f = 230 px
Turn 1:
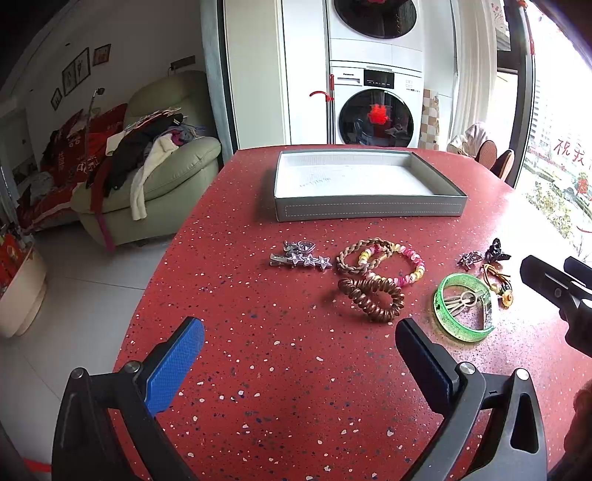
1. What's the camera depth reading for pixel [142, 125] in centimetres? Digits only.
85.1
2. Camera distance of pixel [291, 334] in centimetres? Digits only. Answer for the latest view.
17.9
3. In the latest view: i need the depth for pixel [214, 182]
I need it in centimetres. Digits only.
42.7
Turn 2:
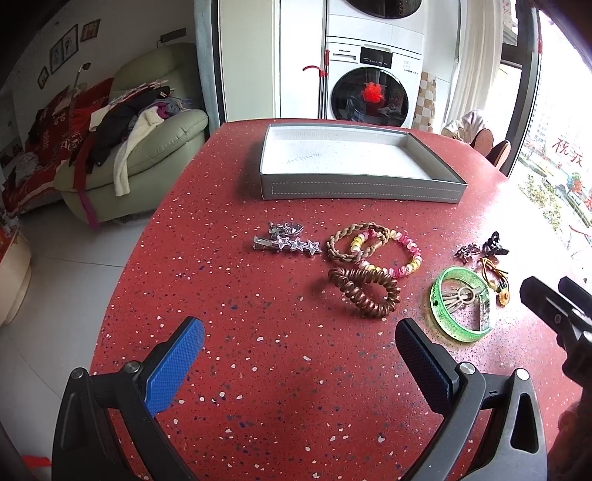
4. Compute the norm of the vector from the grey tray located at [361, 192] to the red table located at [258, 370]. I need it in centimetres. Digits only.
22.4
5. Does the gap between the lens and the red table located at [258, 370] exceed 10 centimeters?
Yes.
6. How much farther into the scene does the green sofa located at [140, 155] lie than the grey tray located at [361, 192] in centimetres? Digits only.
48.2
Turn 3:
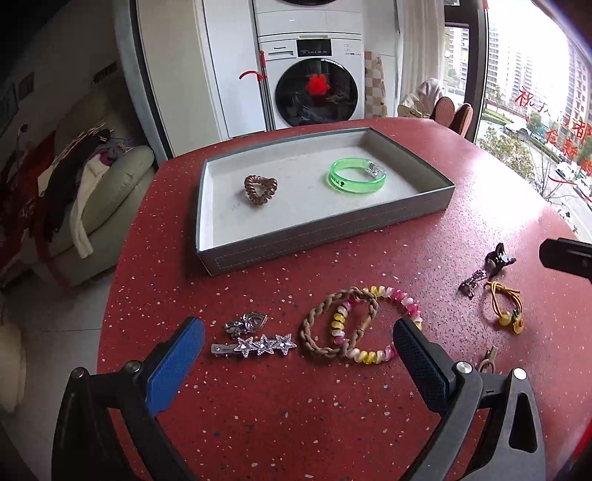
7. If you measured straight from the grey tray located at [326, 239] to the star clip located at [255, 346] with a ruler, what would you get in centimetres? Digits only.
11.7
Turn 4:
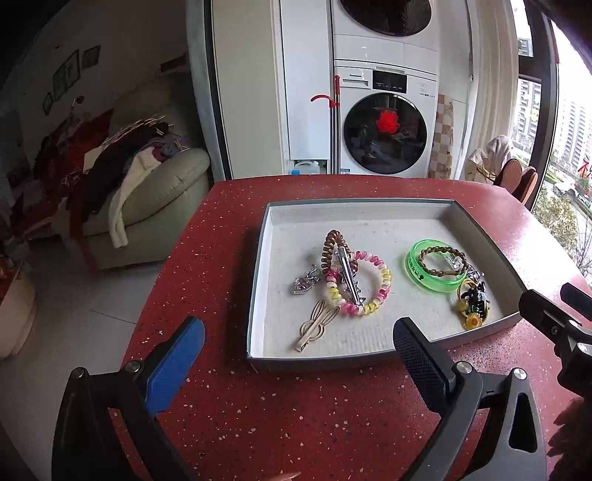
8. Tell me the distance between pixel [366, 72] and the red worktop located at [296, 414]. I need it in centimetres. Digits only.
131.8
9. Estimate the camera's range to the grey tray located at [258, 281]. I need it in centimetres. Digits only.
20.3
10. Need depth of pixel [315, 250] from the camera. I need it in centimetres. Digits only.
26.9
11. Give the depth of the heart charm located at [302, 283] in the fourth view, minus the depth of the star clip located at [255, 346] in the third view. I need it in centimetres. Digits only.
7.4
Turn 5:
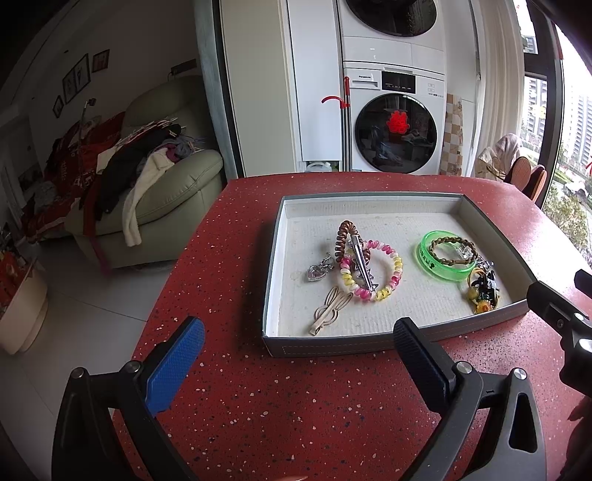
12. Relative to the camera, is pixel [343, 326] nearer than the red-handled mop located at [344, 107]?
Yes.
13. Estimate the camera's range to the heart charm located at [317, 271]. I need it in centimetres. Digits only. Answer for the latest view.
23.3
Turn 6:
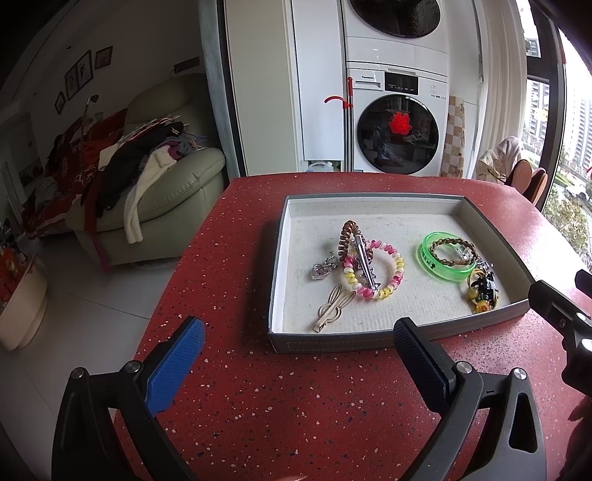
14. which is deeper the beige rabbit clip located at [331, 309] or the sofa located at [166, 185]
sofa
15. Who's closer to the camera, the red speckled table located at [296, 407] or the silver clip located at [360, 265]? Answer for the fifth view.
red speckled table
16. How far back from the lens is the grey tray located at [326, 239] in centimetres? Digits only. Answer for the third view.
21.6
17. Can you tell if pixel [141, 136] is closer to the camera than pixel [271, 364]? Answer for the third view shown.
No.
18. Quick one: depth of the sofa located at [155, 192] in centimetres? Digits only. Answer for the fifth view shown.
76.0
